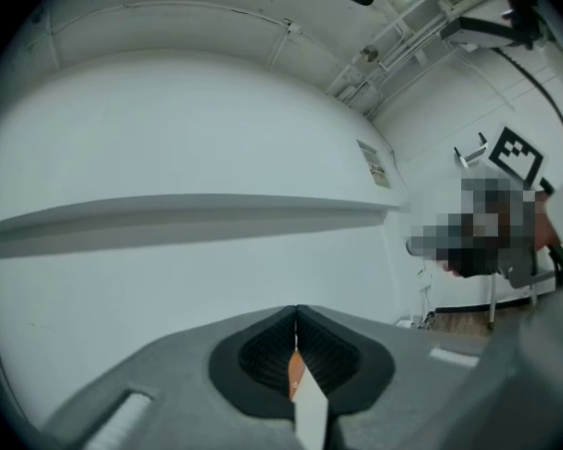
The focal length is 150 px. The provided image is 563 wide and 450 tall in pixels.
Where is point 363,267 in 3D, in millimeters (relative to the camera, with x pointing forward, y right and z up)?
(997, 613, -319)

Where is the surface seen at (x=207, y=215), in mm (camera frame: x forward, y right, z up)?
(692, -355, 50)

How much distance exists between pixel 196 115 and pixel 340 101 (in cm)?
185.4

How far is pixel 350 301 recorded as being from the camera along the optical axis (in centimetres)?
85.5

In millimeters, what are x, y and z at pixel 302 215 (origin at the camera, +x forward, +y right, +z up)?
(917, 131, 62)

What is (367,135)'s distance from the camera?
152.0 cm

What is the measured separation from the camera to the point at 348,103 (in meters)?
1.624

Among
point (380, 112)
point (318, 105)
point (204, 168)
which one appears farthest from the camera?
point (380, 112)

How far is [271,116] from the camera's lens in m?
0.857

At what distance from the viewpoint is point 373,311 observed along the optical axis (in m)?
0.905

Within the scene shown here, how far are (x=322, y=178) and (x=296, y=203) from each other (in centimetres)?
22.6

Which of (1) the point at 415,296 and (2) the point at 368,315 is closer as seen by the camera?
(2) the point at 368,315

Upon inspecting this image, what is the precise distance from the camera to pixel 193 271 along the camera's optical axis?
0.590m

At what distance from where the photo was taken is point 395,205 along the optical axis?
1.217m

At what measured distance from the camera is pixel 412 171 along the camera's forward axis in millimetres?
1437

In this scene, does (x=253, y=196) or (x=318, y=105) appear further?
(x=318, y=105)

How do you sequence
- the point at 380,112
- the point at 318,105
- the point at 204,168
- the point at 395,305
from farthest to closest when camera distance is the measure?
the point at 380,112 > the point at 318,105 > the point at 395,305 > the point at 204,168

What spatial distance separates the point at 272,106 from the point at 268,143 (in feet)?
1.319

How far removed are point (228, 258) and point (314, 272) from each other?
1.573 feet

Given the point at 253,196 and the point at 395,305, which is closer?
the point at 253,196

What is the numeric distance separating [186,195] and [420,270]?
2055 mm

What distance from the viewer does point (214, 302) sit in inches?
22.90

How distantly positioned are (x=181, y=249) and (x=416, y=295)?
6.495ft
